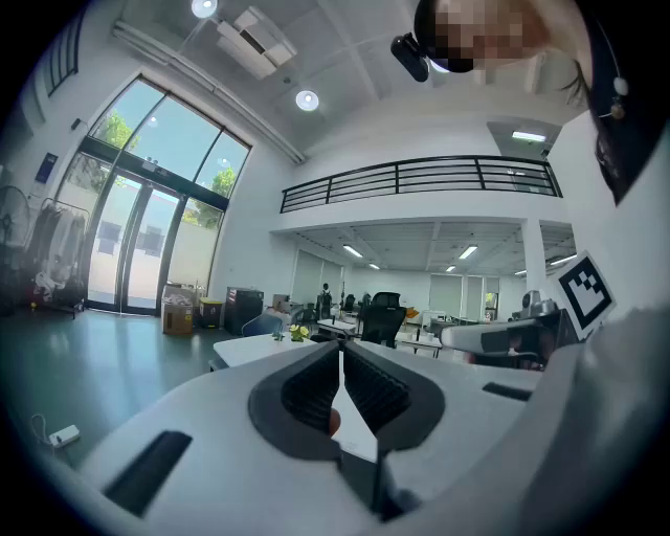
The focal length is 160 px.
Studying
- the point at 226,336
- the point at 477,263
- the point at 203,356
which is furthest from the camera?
the point at 477,263

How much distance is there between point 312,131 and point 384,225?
347.1 cm

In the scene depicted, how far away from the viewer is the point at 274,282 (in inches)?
159.42

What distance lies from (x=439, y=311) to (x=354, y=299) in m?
3.50

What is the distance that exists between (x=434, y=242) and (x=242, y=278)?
4499 mm

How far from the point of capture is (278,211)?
13.263 feet

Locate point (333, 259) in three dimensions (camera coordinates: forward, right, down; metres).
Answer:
(6.423, -0.145, -0.280)

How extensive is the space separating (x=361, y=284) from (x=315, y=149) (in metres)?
5.04

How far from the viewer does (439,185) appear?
224.6cm

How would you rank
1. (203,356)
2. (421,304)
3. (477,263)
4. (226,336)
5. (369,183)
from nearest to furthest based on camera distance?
(203,356) < (226,336) < (369,183) < (477,263) < (421,304)

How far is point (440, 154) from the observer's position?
2253 mm

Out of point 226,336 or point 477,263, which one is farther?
point 477,263

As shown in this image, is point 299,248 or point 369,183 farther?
point 299,248

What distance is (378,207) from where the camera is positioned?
8.274 feet

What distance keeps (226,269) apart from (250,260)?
1.993 feet

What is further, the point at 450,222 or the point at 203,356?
the point at 450,222

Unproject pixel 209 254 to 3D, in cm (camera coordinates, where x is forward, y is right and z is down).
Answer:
(283.6, -270.7, -23.5)

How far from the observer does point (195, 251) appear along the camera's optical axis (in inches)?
100.99

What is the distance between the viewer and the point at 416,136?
98.85 inches

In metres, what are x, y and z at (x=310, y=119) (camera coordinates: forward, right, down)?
(3.248, -0.699, -3.851)

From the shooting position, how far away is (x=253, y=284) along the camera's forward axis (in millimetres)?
3530

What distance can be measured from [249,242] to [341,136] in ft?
11.44

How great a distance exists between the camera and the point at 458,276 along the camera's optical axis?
5506 mm
